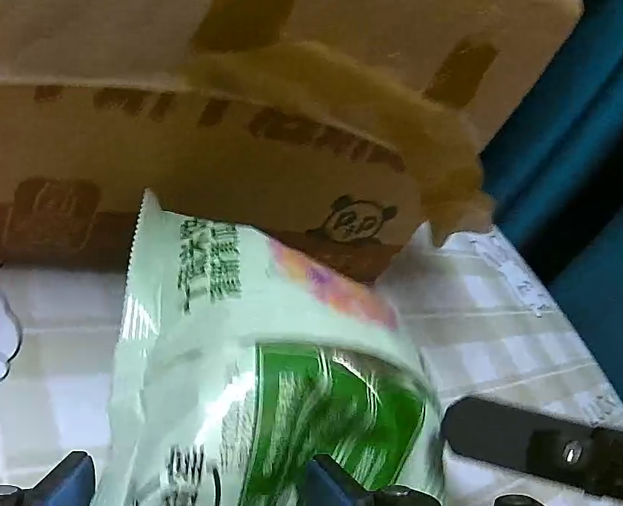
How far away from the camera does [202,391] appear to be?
4.99 inches

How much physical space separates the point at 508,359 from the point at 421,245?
0.112 m

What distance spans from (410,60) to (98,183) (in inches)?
5.11

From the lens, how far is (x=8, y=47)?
0.445 feet

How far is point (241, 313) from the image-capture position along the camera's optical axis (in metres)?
0.143

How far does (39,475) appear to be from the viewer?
158 millimetres

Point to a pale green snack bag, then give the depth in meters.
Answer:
[255, 426], 0.126 meters

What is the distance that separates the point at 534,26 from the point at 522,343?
28.0 cm

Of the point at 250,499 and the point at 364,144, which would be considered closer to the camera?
the point at 250,499

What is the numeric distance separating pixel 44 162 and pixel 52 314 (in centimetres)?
6.5

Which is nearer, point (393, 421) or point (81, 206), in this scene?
point (393, 421)

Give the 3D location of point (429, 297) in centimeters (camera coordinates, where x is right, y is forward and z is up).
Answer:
(8.4, 38.7, -2.9)

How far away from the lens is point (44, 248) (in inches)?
8.44

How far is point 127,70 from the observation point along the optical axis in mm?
162

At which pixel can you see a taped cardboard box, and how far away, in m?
[137, 55], 0.158 m

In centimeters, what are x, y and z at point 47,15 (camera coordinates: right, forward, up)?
(-7.0, 13.4, 7.0)

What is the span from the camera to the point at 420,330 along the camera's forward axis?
1.150 feet

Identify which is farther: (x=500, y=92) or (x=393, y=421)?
(x=500, y=92)

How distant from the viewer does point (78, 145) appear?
184 mm
